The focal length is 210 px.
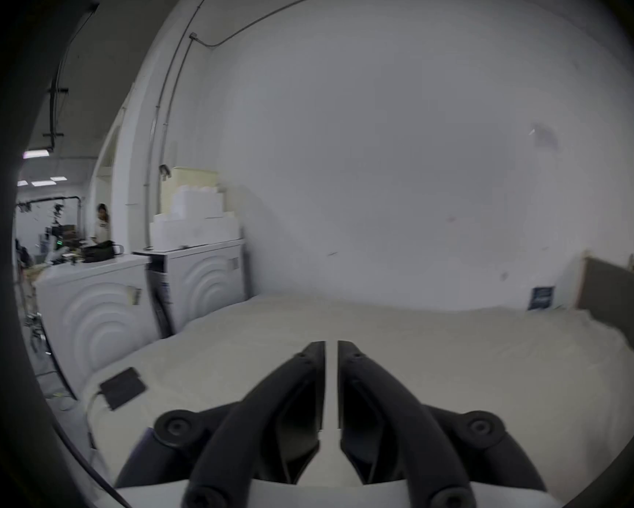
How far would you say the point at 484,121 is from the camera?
2.284 feet

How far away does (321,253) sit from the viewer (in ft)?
3.966

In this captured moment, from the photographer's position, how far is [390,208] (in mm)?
1008

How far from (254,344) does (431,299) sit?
0.883m

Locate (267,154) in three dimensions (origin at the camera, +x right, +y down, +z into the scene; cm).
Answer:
(-34.3, -67.0, 127.8)

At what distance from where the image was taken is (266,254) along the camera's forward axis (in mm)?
1384

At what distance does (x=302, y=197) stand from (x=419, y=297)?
2.869 feet

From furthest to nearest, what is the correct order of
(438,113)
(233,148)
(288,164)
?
(233,148) → (288,164) → (438,113)

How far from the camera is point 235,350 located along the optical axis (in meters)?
0.666

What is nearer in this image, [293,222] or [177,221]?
[177,221]

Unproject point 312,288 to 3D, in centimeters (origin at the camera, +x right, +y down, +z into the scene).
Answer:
(-2.6, 20.9, 126.3)

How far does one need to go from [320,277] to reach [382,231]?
17.71 inches

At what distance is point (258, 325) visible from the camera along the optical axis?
2.816 feet

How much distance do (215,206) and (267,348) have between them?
89.5 cm

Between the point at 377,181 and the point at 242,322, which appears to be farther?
the point at 377,181

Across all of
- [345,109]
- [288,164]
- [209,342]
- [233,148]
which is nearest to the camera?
[209,342]

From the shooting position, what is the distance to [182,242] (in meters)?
0.943

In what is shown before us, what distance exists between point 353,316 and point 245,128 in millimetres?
1483

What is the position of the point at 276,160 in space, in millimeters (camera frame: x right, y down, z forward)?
(-270, -607, 1253)

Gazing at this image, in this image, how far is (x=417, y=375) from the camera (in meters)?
0.493

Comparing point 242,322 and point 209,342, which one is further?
point 242,322

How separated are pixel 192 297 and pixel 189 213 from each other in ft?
1.449

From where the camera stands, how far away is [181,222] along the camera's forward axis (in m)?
0.932
